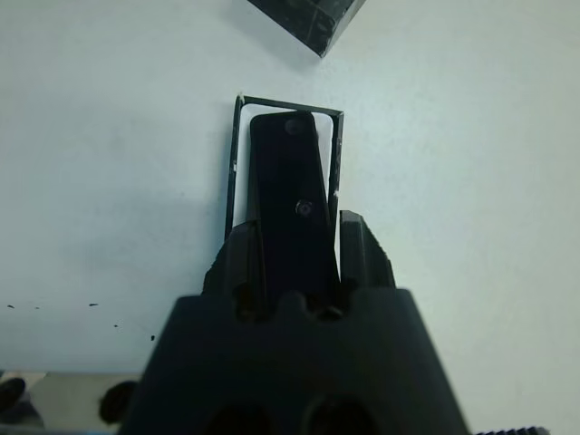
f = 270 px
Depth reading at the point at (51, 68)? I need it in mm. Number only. 124
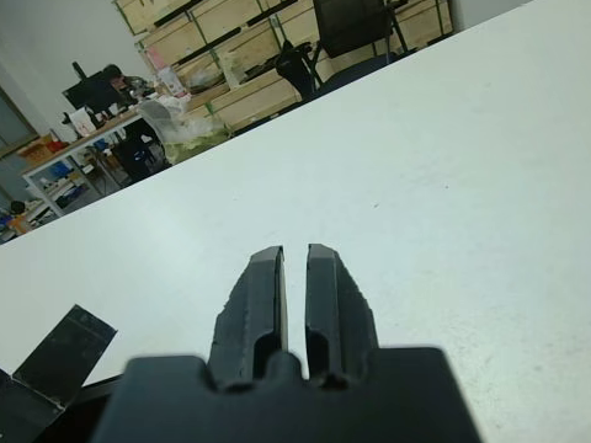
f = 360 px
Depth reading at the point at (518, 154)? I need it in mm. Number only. 255
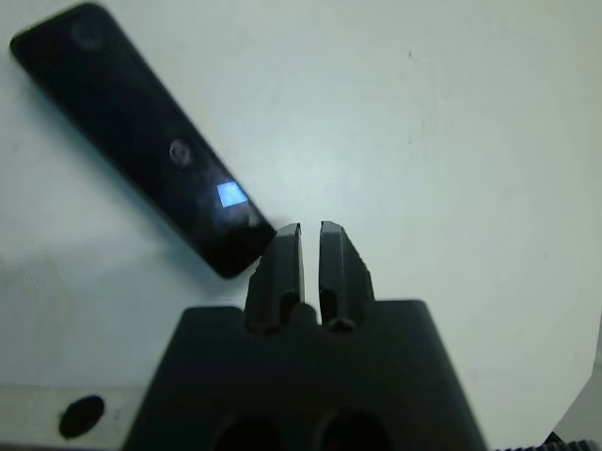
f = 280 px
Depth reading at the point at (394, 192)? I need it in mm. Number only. 164
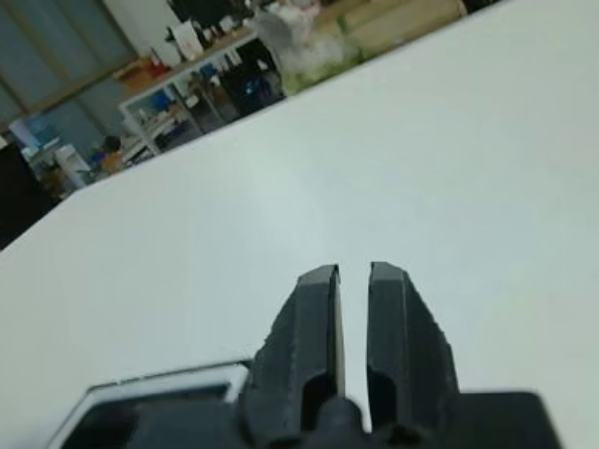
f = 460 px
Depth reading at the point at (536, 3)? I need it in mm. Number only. 486
